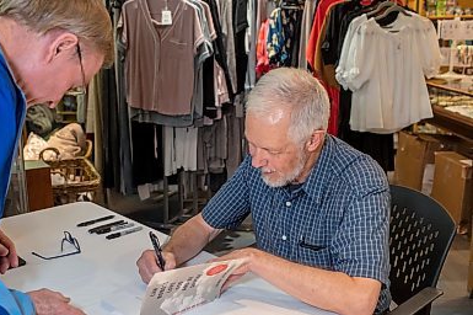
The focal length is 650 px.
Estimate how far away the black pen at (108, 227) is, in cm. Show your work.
Edge pixels: (88, 232), (125, 222)
Real span across the line of sight: about 12.4 cm
Apparent span = sqrt((125 - 88)^2 + (232 - 222)^2) = 38 px
Depth = focal length * real span / apparent span = 650 * 12.4 / 38 = 212.1 cm
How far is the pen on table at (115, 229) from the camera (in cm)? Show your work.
Edge pixels: (97, 233), (134, 223)
Real span across the line of sight: about 12.2 cm
Apparent span = sqrt((134 - 97)^2 + (233 - 223)^2) = 38 px
Depth = focal length * real span / apparent span = 650 * 12.2 / 38 = 208.7 cm
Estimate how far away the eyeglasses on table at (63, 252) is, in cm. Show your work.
Edge pixels: (35, 256), (71, 233)
Real span across the line of sight: about 12.7 cm
Apparent span = sqrt((71 - 35)^2 + (256 - 233)^2) = 43 px
Depth = focal length * real span / apparent span = 650 * 12.7 / 43 = 192.0 cm
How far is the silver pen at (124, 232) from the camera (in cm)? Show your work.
Edge pixels: (105, 238), (142, 227)
Real span across the line of sight: about 12.0 cm
Apparent span = sqrt((142 - 105)^2 + (238 - 227)^2) = 39 px
Depth = focal length * real span / apparent span = 650 * 12.0 / 39 = 200.0 cm
